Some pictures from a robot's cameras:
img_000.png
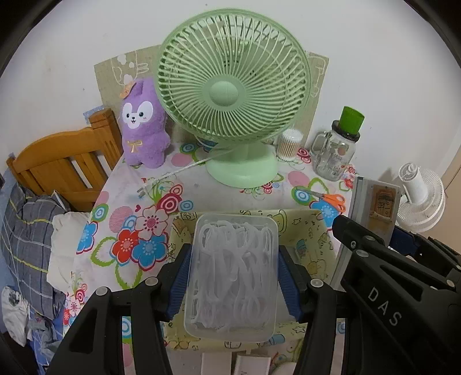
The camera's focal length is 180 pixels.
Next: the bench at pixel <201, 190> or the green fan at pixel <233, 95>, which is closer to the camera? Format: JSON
{"value": "green fan"}

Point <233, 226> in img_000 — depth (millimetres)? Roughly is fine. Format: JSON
{"value_mm": 126}

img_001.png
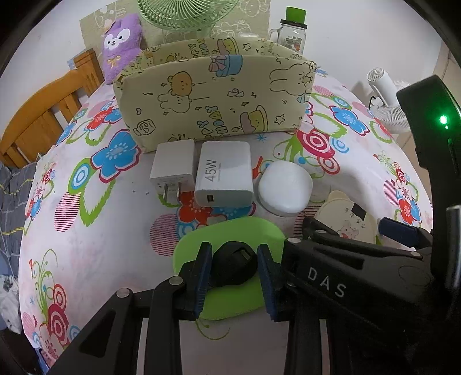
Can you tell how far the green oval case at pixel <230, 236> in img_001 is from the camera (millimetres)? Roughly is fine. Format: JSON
{"value_mm": 134}

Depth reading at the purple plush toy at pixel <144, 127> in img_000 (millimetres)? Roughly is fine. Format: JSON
{"value_mm": 332}

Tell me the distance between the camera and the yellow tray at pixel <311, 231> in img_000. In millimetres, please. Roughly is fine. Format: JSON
{"value_mm": 231}

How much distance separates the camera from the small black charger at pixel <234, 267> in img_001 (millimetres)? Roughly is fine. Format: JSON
{"value_mm": 113}

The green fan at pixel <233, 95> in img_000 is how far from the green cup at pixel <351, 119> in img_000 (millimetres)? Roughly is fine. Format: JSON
{"value_mm": 266}

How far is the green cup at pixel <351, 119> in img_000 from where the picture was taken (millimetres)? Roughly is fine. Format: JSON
{"value_mm": 278}

